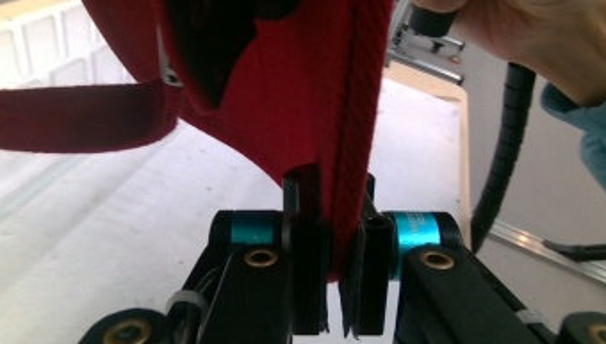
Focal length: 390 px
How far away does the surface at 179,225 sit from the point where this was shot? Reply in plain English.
From the lens, the surface at 179,225 is about 26.7 cm away.
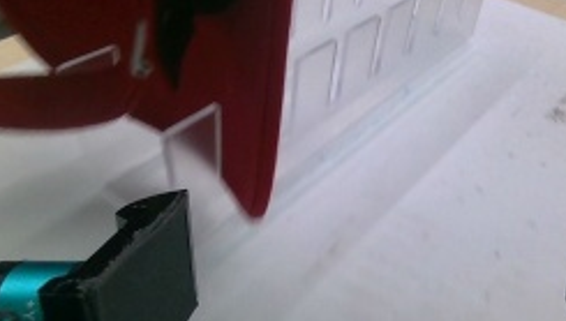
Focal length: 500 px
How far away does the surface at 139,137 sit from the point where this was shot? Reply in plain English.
From the lens, the surface at 139,137 is about 28.9 cm away.
